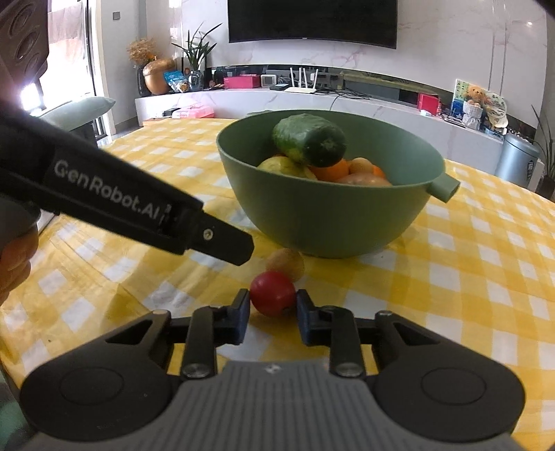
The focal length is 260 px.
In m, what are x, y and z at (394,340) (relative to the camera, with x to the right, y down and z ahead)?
(0.037, 0.033, 0.069)

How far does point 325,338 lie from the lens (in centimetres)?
9.8

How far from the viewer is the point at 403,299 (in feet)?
0.545

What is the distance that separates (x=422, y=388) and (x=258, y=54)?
2.097 m

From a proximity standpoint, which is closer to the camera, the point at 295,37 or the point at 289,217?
the point at 289,217

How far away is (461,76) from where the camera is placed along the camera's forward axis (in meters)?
1.104

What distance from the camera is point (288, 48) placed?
1504mm

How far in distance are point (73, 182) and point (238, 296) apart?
3.86 inches

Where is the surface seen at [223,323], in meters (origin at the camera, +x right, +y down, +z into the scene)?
(-0.020, 0.035, 0.098)

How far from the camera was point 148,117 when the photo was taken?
2.091 meters

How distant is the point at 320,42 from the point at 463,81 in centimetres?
99.1

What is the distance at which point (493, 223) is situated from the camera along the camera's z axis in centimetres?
24.0

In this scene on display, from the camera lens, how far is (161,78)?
1.811 metres

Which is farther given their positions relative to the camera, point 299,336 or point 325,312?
point 299,336

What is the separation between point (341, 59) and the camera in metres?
1.417

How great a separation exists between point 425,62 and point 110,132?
2.748 metres

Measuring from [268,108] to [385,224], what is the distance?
168.2 cm

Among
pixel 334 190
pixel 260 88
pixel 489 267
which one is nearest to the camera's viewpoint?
pixel 334 190

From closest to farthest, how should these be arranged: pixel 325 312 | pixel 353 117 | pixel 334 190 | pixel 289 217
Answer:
pixel 325 312 → pixel 334 190 → pixel 289 217 → pixel 353 117

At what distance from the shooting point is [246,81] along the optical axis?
66.72 inches

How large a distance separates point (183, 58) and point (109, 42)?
0.852 meters

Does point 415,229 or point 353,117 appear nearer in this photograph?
point 415,229

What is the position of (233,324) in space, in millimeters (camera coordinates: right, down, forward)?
(-16, 36, 99)
